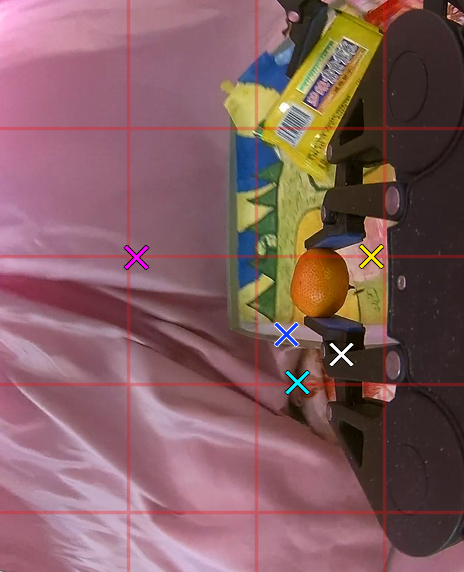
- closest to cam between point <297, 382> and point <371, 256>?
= point <371, 256>
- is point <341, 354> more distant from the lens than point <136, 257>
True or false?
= false
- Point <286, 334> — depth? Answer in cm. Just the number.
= 27.5
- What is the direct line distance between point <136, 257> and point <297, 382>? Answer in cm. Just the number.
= 22.8
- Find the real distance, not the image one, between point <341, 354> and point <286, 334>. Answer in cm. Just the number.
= 18.9
